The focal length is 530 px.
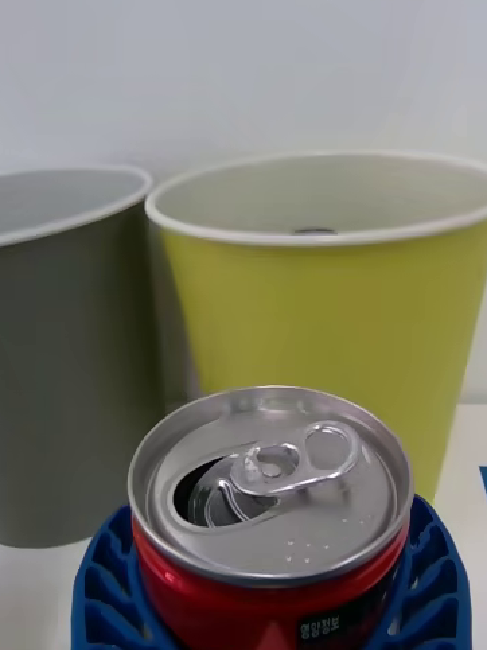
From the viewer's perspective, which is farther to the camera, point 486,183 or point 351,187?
point 351,187

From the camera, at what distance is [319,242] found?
8.74 inches

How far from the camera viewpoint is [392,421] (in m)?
0.286

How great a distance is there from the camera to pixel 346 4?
34.4 cm

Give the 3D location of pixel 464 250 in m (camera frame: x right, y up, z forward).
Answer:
(0.102, 0.034, 0.238)

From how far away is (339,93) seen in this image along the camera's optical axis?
1.219 ft

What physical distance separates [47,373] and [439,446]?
0.244m

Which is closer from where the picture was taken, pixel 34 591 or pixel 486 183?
pixel 486 183

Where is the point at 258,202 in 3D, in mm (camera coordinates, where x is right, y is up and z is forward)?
(11, 86, 373)

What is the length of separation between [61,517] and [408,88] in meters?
0.385

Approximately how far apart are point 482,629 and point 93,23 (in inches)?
18.35

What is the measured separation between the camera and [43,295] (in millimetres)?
288

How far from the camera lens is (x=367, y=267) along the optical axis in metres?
0.227

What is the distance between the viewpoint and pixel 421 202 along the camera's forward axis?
0.343 m

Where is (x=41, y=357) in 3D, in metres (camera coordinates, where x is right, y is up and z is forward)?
(-0.115, -0.018, 0.307)

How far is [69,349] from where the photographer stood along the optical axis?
12.33 inches

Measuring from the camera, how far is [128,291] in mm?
331

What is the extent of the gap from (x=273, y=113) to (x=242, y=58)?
0.140ft

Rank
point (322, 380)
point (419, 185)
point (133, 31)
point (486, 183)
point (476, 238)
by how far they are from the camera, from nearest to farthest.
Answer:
1. point (476, 238)
2. point (322, 380)
3. point (486, 183)
4. point (419, 185)
5. point (133, 31)

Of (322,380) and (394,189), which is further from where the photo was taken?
(394,189)

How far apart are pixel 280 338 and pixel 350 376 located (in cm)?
4.2

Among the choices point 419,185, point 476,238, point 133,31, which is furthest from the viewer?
point 133,31

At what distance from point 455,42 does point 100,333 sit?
0.301 metres
